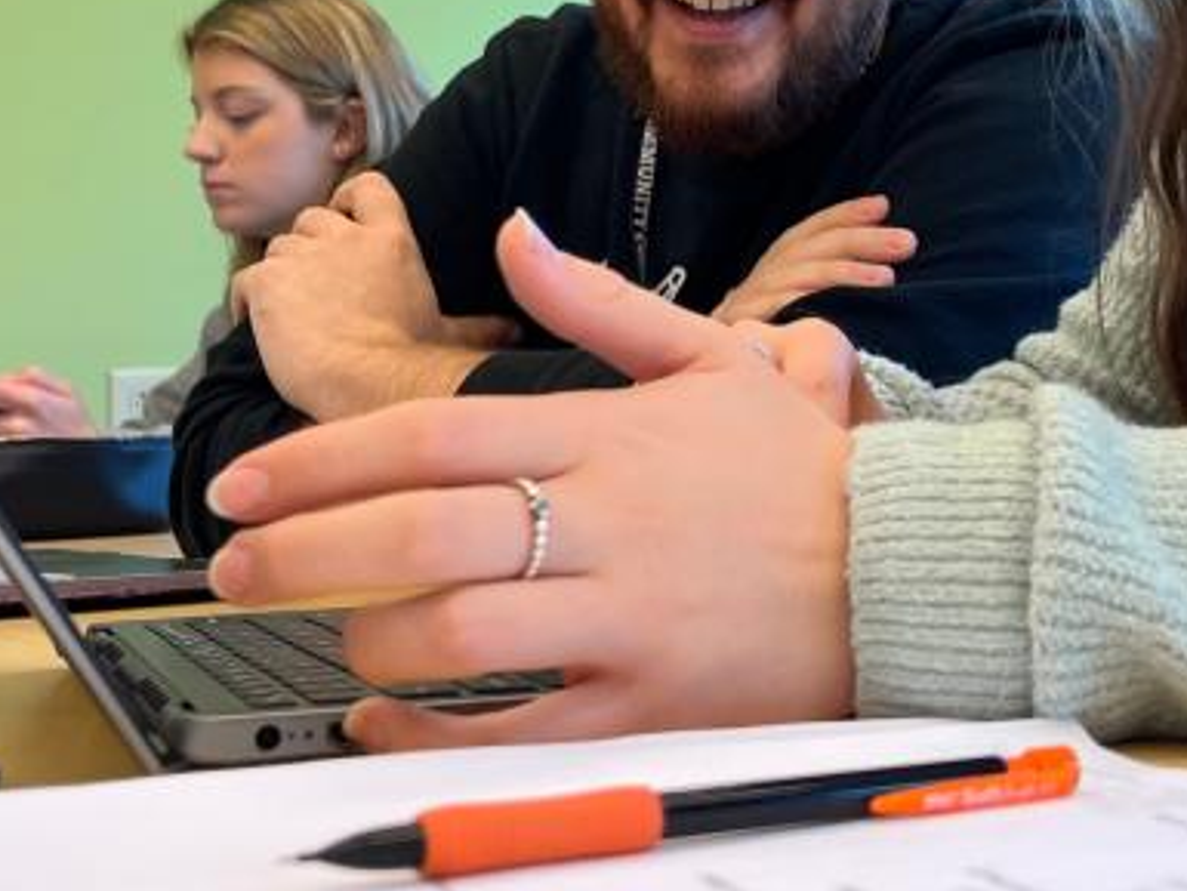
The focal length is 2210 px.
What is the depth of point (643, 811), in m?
0.381
